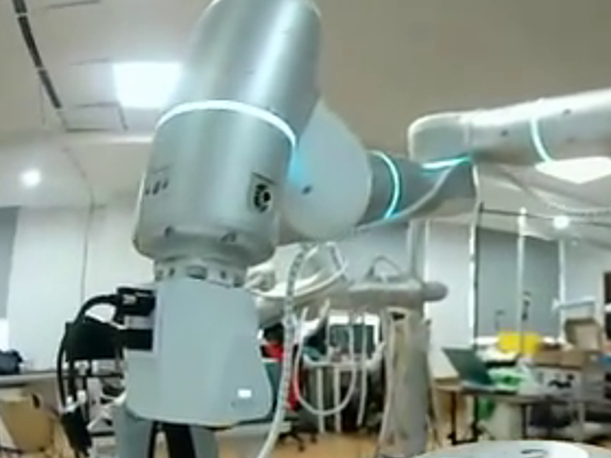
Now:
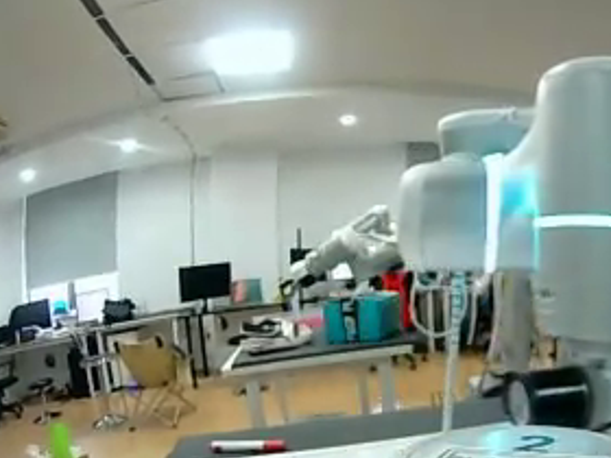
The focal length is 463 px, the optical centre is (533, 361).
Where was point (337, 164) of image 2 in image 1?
hidden
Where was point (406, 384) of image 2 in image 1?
out of view
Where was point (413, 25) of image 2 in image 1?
[321, 70]
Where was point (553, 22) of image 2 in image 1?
[464, 76]
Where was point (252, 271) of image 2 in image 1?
hidden
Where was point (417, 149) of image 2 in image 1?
hidden
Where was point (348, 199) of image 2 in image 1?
hidden
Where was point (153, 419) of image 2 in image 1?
out of view
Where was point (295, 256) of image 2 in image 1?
hidden
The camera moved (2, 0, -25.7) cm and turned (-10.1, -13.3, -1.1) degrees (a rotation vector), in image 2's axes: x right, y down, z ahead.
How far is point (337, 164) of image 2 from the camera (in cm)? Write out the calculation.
In image 1: hidden, so can't triangulate
Depth: about 446.6 cm
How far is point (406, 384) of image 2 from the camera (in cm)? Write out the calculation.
In image 1: out of view, so can't triangulate
Depth: about 371.5 cm
